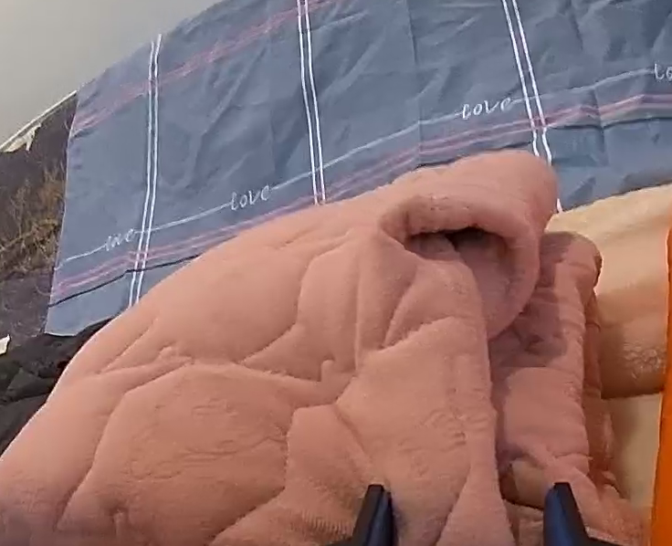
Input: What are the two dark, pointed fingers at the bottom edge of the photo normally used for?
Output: They are normally used for gripping and picking up objects.
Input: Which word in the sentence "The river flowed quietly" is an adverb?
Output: The adverb in the sentence is "quietly".
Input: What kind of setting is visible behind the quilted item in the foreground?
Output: Behind it is a creased fabric with a checked pattern of lines and the word "love" repeated across it.
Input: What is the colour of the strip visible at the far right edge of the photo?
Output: Bright orange
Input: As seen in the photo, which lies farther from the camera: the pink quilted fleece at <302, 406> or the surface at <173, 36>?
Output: The surface at <173, 36>.
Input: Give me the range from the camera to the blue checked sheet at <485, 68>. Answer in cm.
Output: 69.7 cm.
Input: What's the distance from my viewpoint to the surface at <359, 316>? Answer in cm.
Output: 13.4 cm.
